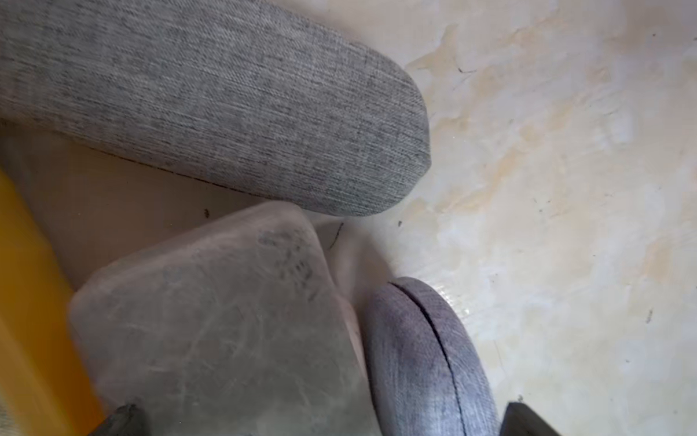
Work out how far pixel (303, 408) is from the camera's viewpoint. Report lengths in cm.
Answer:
Approximately 10.7 centimetres.
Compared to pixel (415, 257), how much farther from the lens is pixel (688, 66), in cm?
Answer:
About 2.9 centimetres.
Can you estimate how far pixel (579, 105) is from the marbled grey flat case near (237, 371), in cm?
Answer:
About 18.7 centimetres, straight-line.
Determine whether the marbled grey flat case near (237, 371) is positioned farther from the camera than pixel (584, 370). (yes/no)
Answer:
no
